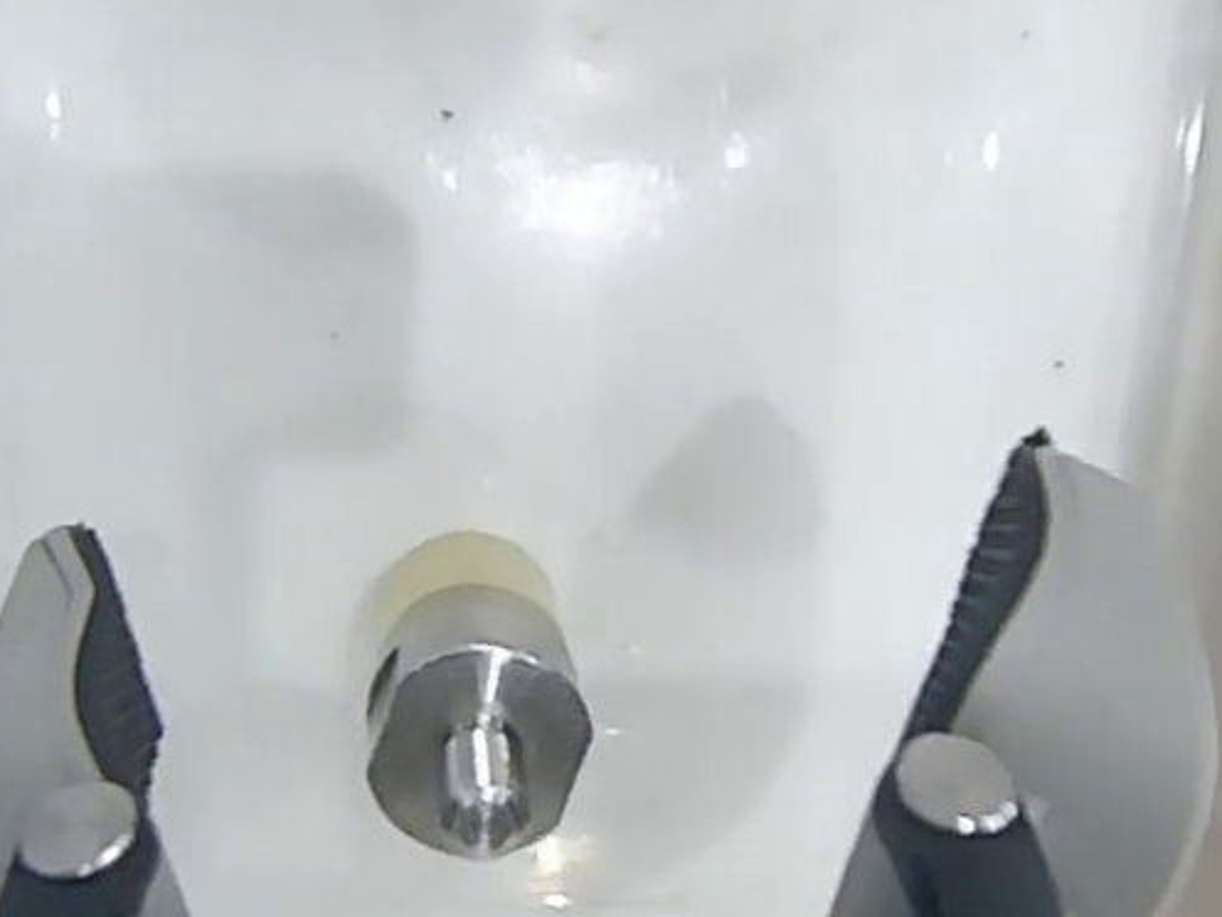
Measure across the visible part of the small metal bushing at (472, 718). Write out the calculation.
Physical span ≈ 2.5 cm
Opposite edges: (370, 684), (585, 756)
Span in the image = √((585 - 370)² + (756 - 684)²) = 227 px
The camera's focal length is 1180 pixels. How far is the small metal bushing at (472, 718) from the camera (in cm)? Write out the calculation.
Depth = focal length · physical span / span in the image = 1180 · 2.5 / 227 = 13.0 cm
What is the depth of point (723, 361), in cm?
16.6
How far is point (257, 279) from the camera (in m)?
0.16
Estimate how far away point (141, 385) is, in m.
0.16
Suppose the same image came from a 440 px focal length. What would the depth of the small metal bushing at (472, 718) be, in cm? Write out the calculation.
Depth = focal length · physical span / span in the image = 440 · 2.5 / 227 = 4.8 cm
